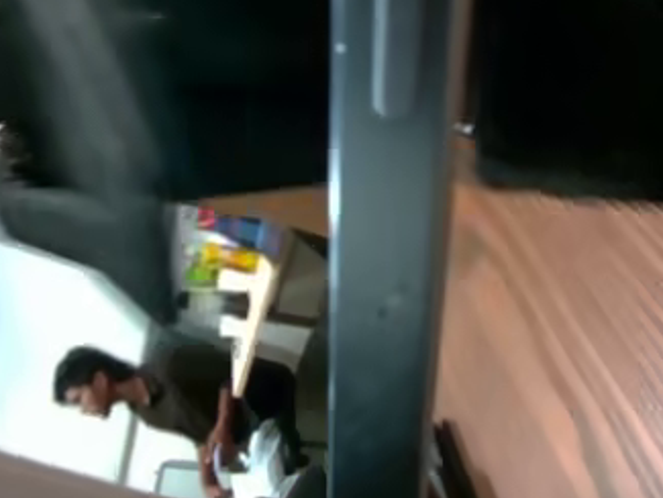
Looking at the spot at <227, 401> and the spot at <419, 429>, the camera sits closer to the spot at <419, 429>.
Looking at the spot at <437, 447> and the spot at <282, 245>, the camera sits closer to the spot at <437, 447>.
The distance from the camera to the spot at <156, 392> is 8.5 feet.
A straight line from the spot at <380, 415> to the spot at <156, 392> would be 8.8 feet long.
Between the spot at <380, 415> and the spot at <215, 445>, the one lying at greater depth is the spot at <215, 445>.
